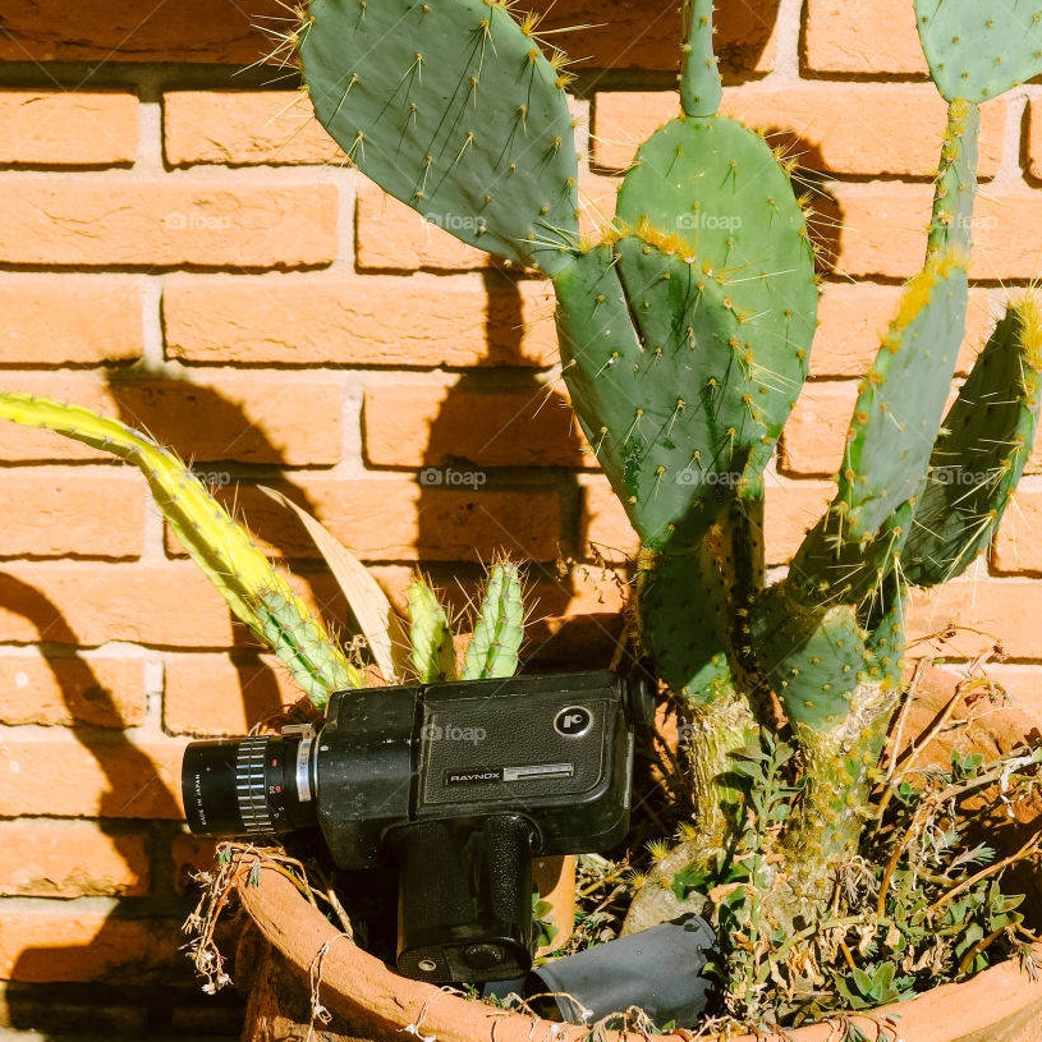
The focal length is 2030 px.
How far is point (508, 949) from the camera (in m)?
0.91
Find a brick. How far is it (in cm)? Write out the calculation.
Location: (812, 125)
Edge pixels: (596, 118), (1001, 132)
Apparent size = √((1001 - 596)² + (132 - 118)²) = 405 px
Actual size ≈ 23.8 cm
Depth = focal length · actual size / apparent size = 2030 · 23.8 / 405 = 119.3 cm
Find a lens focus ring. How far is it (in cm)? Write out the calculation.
Location: (253, 789)
Edge pixels: (248, 739), (260, 840)
Apparent size = √((260 - 248)² + (840 - 739)²) = 102 px
Actual size ≈ 4.9 cm
Depth = focal length · actual size / apparent size = 2030 · 4.9 / 102 = 97.5 cm
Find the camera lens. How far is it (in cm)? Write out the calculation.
Location: (251, 786)
Edge pixels: (182, 792), (315, 783)
Apparent size = √((315 - 182)² + (792 - 783)²) = 133 px
Actual size ≈ 6.3 cm
Depth = focal length · actual size / apparent size = 2030 · 6.3 / 133 = 96.2 cm
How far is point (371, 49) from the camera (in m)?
0.94
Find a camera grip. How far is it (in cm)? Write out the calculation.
Location: (467, 898)
Edge pixels: (457, 981), (474, 821)
Apparent size = √((474 - 457)² + (981 - 821)²) = 161 px
Actual size ≈ 7.3 cm
Depth = focal length · actual size / apparent size = 2030 · 7.3 / 161 = 92.0 cm
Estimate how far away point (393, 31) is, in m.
0.93
